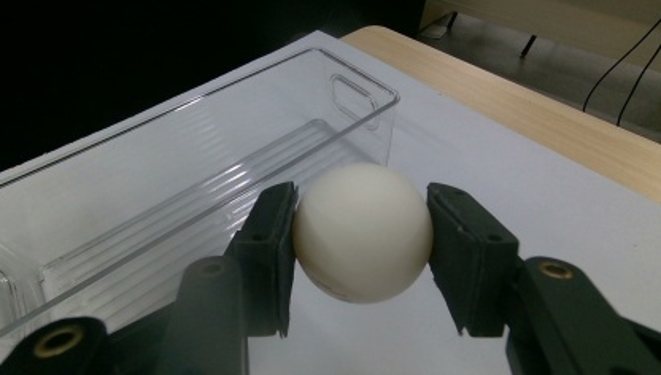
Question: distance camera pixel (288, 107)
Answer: Pixel (288, 107) has a depth from the camera of 30.2 cm.

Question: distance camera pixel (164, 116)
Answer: Pixel (164, 116) has a depth from the camera of 22.9 cm.

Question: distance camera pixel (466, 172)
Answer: Pixel (466, 172) has a depth from the camera of 28.0 cm.

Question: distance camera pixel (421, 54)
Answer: Pixel (421, 54) has a depth from the camera of 44.5 cm.

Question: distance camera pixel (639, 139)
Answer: Pixel (639, 139) has a depth from the camera of 32.7 cm.

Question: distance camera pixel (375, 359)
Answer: Pixel (375, 359) has a depth from the camera of 19.3 cm.

